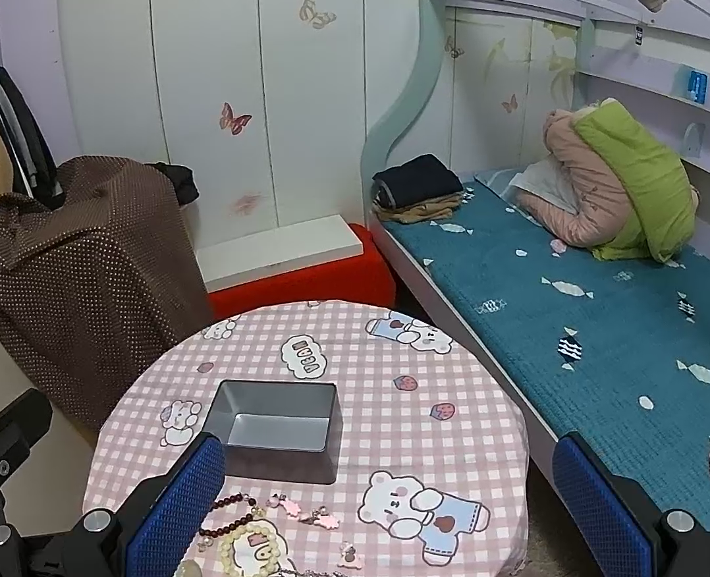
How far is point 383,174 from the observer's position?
1558mm

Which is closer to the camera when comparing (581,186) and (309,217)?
(581,186)

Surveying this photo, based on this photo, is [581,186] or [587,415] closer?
[587,415]

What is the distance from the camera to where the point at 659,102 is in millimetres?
1247

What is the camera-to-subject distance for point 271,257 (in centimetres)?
147.7

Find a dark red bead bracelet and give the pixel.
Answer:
(226, 514)

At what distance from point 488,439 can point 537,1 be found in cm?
187.2

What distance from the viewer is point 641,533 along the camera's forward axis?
57 millimetres

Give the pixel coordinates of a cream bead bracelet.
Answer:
(249,554)

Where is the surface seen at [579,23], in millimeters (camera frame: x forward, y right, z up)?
(1481, 1068, 1362)

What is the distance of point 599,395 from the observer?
0.781 meters

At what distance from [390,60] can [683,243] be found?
1.323 meters

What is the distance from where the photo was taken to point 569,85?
66.45 inches

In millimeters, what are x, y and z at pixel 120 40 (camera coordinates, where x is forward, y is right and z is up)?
(1088, -864, 911)

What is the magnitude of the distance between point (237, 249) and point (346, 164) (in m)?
0.562

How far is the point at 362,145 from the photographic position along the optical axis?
1614mm

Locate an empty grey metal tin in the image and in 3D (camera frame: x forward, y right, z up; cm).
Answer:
(279, 431), at (47.2, -9.5, -17.3)

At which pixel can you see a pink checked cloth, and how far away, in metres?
(442, 447), 0.433 metres

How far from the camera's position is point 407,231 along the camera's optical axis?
149.2cm

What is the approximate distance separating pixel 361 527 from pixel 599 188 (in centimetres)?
130.8

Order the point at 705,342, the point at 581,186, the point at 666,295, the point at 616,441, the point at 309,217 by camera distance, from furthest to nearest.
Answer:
the point at 309,217 → the point at 581,186 → the point at 666,295 → the point at 705,342 → the point at 616,441
